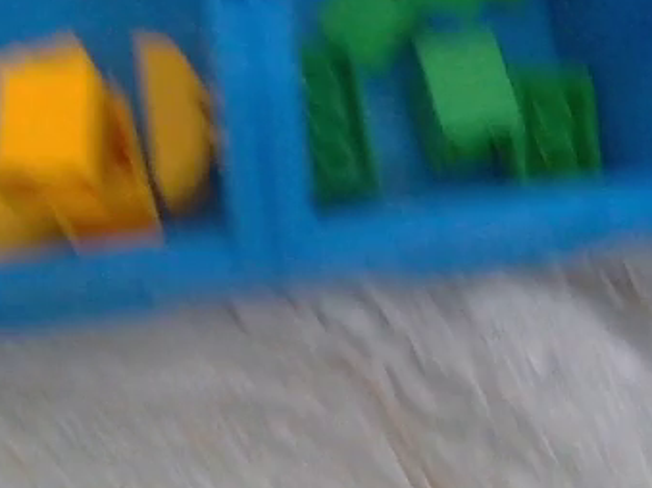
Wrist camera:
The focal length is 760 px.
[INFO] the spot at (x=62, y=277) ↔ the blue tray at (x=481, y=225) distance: 13.9 cm
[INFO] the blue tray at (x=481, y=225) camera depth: 25.6 cm
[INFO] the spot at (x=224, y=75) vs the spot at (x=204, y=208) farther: The spot at (x=204, y=208)
